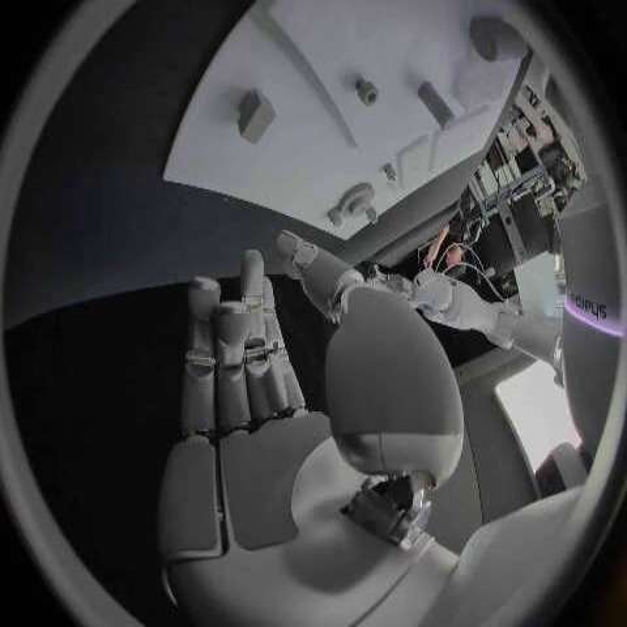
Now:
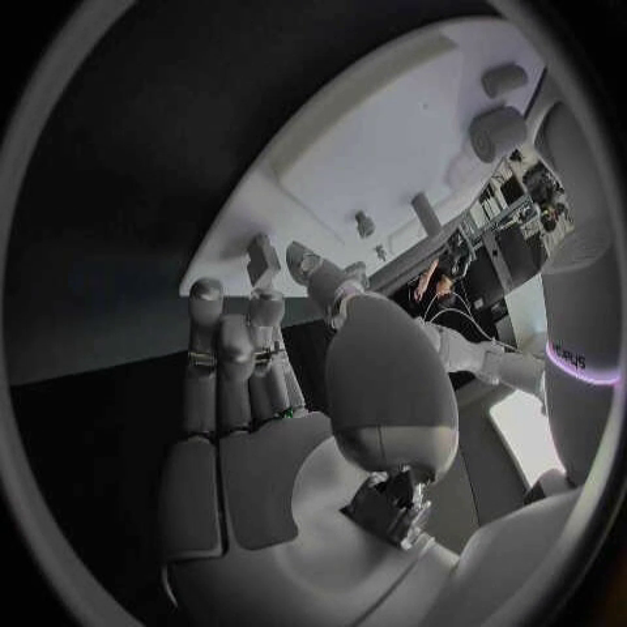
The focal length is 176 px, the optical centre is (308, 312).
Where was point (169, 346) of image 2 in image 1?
[162, 276]
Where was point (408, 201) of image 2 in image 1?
[413, 96]
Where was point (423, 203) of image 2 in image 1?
[429, 96]
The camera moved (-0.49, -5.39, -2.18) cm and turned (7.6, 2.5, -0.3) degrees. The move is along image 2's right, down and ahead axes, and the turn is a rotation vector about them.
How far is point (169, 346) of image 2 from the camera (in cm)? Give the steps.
In image 1: (162, 276)
Lens distortion: too large to triangulate
Estimated depth ≈ 19.9 cm
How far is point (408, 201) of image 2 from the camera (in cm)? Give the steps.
In image 1: (413, 96)
Lens distortion: too large to triangulate
Estimated depth ≈ 13.7 cm
